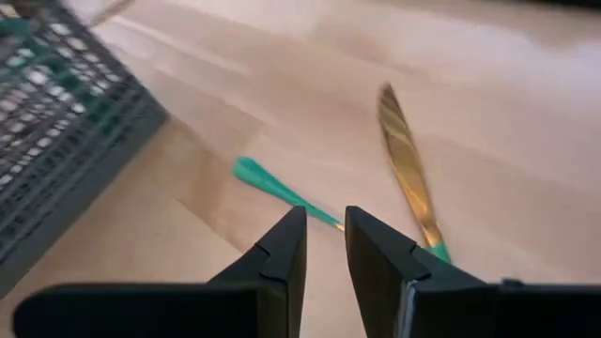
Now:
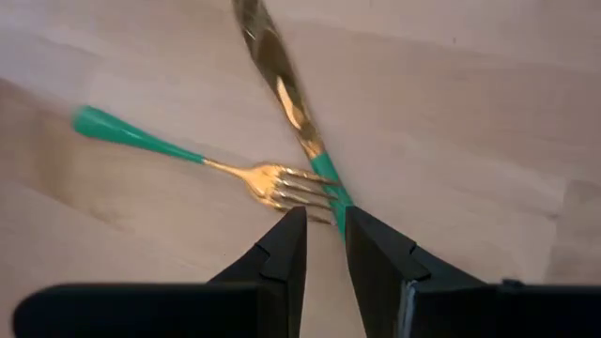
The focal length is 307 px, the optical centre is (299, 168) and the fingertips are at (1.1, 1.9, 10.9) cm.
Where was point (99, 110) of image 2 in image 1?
[253, 162]
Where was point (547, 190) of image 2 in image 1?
out of view
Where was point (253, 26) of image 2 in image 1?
[392, 126]
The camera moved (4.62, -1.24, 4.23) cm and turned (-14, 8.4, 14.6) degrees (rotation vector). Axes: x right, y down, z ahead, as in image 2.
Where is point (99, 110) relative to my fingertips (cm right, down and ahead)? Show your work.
Match in image 1: (253, 162)
Lens distortion: small
Without the rotation = (253, 162) rotated by (14, -8.4, -14.6) degrees = (194, 103)
Disparity in x = 194 - 99 = 95 px
Pixels from centre = 194 - 299 = -105 px
Depth = (focal length × move right - pixels from centre × move ahead) / disparity = (307 × 4.62 - (-105) × 4.23) / 95 = (1418.34 - (-444.15)) / 95 = 1862.49 / 95 = 19.6 cm
Right of the camera ≈ -13.0 cm
Down from the camera ≈ -3.7 cm
Offset = (right, down, depth) - fingertips = (-13.0, -3.7, 19.6) - (1.1, 1.9, 10.9) = (-14.1, -5.6, 8.7) cm
Between the fingers? no
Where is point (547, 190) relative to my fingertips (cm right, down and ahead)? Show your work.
Match in image 1: out of view, so can't triangulate
Estimated depth ≈ 12.6 cm
Right of the camera = (x - centre x) × depth / focal length = (547 - 299) × 12.6 / 307 = 10.2 cm
Down from the camera = (y - centre y) × depth / focal length = (190 - 168) × 12.6 / 307 = 0.9 cm
Offset = (right, down, depth) - fingertips = (10.2, 0.9, 12.6) - (1.1, 1.9, 10.9) = (9.1, -1.0, 1.7) cm
Between the fingers? no
